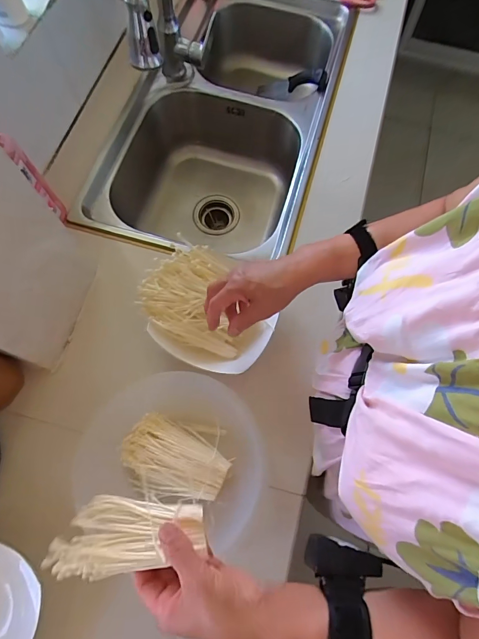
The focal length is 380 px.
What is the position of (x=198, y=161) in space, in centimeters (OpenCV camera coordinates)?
(-10.1, -39.6, 96.2)

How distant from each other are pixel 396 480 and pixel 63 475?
18.39 inches

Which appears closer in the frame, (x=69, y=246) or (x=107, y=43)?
(x=69, y=246)

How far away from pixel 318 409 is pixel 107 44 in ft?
2.737

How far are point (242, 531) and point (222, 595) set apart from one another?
7.13 inches

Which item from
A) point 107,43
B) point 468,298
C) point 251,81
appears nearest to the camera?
point 468,298

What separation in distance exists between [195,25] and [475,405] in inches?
44.49

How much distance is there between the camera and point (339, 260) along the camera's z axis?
444mm

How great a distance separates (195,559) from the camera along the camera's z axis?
33.9 centimetres

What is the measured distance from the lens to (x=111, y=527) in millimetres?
372

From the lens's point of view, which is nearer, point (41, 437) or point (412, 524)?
point (412, 524)

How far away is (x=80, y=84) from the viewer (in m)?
0.742

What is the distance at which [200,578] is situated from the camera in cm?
32.7

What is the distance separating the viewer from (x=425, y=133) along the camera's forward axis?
1.683 m

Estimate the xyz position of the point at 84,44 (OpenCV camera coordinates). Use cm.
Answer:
(-29.3, -52.3, 74.3)

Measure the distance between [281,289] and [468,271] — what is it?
0.213 meters

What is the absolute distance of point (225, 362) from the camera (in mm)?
574

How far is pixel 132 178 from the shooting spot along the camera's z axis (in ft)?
2.986

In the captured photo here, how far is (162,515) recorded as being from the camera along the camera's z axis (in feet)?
1.205

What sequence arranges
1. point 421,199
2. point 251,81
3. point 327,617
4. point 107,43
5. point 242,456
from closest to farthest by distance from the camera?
point 327,617, point 242,456, point 107,43, point 251,81, point 421,199

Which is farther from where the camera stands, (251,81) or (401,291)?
(251,81)

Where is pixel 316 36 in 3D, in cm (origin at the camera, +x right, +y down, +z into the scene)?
(19.7, -71.2, 95.5)

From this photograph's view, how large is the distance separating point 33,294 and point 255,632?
45.5 centimetres
